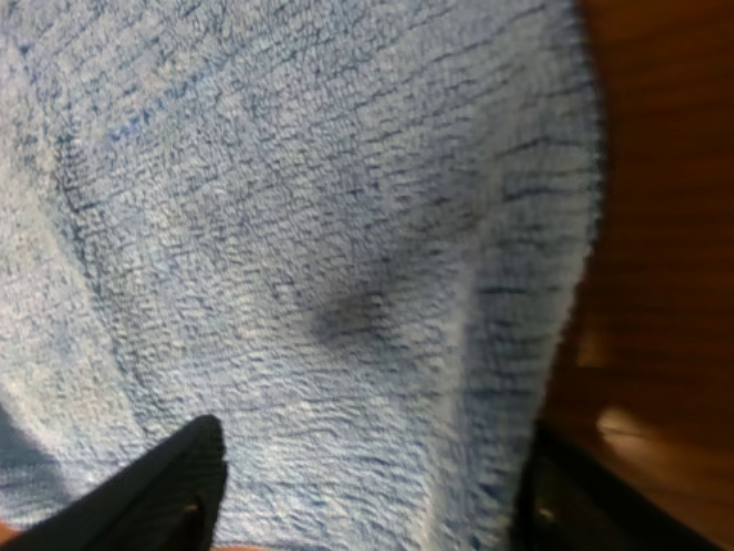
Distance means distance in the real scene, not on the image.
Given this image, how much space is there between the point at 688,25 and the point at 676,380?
0.174 feet

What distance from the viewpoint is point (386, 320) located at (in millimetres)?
102

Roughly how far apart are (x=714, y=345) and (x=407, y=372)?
53 millimetres

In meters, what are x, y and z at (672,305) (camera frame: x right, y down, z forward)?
(0.048, 0.005, 0.077)

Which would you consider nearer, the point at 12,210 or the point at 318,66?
the point at 318,66

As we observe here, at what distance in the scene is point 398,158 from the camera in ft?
0.303

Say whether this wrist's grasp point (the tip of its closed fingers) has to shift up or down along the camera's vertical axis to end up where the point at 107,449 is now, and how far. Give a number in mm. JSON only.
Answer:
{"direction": "down", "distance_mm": 27}

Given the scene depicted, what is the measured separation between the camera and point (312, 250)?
0.354ft

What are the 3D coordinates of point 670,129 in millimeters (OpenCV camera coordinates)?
(44, -21, 72)

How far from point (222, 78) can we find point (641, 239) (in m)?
0.091

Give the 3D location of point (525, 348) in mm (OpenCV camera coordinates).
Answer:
(27, 13, 86)

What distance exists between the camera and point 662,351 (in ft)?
0.258

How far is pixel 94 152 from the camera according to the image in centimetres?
14.1

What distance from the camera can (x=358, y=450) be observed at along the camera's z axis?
11.4cm

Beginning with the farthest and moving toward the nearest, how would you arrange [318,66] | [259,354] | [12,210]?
1. [12,210]
2. [259,354]
3. [318,66]

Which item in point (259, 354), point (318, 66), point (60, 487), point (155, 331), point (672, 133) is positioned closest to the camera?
point (672, 133)

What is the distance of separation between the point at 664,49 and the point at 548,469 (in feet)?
0.215

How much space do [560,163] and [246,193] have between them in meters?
0.069

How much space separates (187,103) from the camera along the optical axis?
0.387 feet

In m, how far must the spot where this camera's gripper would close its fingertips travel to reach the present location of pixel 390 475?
0.019

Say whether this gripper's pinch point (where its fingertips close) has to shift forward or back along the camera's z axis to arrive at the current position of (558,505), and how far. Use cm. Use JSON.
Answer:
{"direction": "back", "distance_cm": 2.0}

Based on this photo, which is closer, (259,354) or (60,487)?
(259,354)

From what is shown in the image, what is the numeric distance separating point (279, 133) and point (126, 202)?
2.33 inches

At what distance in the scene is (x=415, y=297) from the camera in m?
0.097

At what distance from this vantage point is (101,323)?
158 mm

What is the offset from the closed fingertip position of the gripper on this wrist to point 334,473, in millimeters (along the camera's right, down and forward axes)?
(-8, 13, 25)
